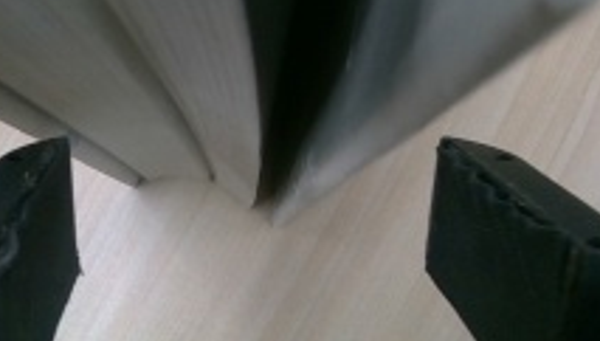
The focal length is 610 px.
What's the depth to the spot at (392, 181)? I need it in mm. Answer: 242
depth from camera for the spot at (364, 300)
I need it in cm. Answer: 23.5
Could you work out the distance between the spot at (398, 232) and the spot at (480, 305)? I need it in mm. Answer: 146
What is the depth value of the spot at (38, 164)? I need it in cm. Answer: 8.6
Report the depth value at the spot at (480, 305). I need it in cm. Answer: 9.4
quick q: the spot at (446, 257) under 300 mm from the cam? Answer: Yes.
